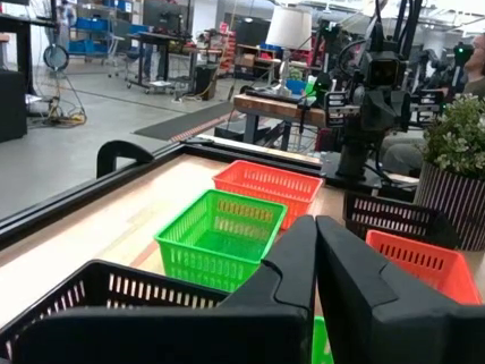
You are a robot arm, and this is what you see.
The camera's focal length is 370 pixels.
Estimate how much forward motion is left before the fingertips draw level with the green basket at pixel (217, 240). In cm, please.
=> 32.3cm
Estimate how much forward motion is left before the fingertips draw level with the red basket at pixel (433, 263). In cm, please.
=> 29.2cm
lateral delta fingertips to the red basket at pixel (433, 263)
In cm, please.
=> Right by 17.2cm
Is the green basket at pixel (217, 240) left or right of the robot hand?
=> Left
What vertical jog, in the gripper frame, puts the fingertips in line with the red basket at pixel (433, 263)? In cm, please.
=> Down by 20.9cm
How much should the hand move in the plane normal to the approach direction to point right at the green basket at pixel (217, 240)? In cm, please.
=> Left by 10.1cm, down by 19.6cm
